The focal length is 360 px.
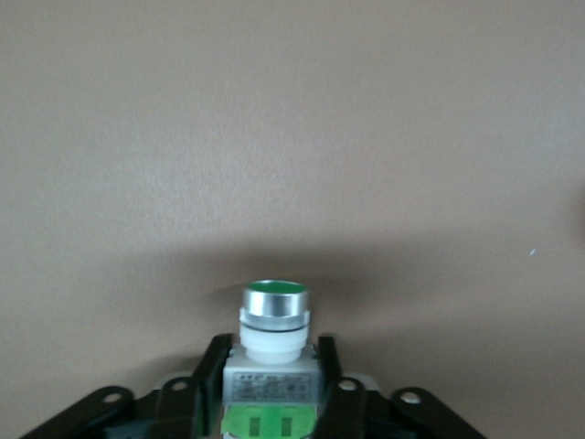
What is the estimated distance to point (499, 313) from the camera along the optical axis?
0.560ft

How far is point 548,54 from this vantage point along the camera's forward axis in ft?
0.549

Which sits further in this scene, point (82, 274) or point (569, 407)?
point (569, 407)

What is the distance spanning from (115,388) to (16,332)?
0.239 feet

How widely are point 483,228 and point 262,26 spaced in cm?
13.8

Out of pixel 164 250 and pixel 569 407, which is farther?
pixel 569 407

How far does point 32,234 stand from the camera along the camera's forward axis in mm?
150

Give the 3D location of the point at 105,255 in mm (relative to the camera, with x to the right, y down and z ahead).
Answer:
(-82, 14, 153)

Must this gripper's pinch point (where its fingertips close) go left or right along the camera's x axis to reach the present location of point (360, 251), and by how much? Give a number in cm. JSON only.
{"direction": "right", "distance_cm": 4.0}

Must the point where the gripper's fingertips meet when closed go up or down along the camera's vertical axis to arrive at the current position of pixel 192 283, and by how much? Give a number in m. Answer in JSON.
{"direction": "up", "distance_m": 0.035}

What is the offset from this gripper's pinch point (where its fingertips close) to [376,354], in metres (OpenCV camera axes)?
(0.048, -0.001, 0.002)

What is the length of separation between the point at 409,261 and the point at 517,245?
0.182 ft

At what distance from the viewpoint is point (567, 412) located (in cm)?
17.6

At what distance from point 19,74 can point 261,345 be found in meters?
0.150

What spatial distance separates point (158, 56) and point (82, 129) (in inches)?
1.78

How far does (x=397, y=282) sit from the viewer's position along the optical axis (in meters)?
0.165

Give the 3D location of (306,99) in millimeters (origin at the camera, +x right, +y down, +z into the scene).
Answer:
(5, -56, 158)

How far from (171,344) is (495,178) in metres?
0.169

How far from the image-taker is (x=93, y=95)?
15.0 cm

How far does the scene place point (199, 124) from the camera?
155 millimetres

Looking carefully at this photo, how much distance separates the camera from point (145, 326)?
155 millimetres

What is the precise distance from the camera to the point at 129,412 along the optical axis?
10.9 centimetres

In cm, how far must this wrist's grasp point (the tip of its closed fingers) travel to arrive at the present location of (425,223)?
9.5

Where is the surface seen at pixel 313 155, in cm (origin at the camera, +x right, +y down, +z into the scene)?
(0.8, -3.0, 15.9)
